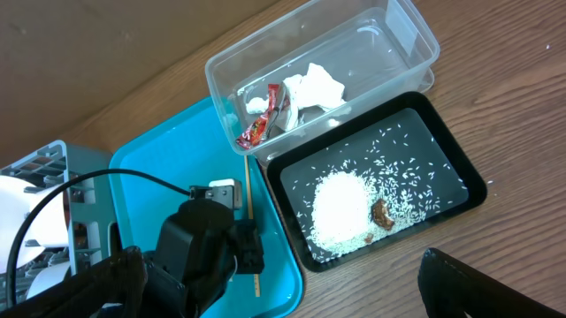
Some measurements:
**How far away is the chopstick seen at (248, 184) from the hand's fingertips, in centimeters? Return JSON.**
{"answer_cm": 41.6}

